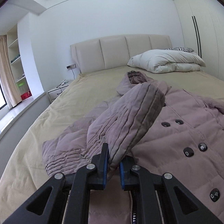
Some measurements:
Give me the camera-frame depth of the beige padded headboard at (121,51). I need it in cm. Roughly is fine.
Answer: Depth: 151 centimeters.
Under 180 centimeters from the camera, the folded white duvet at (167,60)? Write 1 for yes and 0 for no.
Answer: 1
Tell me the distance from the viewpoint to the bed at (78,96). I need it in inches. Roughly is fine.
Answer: Around 26 inches.
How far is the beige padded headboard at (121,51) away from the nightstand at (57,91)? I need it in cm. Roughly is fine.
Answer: Roughly 122 centimeters.
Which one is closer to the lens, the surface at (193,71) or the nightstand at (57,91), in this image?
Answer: I'd say the surface at (193,71).
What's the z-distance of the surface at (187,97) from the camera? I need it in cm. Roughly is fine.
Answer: 32 centimeters.
